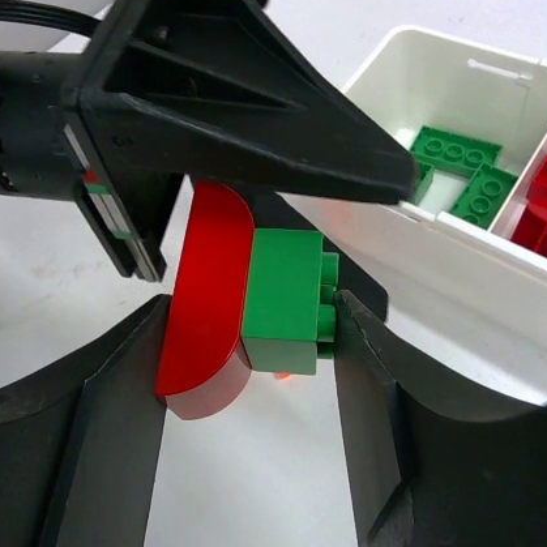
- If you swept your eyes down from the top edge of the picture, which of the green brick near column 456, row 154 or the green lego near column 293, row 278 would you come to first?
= the green brick
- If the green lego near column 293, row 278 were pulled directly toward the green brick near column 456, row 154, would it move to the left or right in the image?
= right
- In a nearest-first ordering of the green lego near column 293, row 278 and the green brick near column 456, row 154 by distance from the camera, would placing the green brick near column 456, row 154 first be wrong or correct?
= wrong
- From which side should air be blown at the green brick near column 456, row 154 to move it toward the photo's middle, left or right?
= right
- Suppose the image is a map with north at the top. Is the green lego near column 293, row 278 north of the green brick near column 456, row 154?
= no
